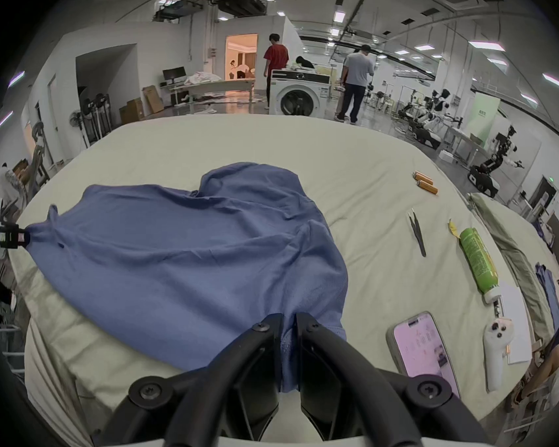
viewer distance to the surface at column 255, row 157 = 47.8 cm
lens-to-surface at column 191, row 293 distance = 14.6 cm
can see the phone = True
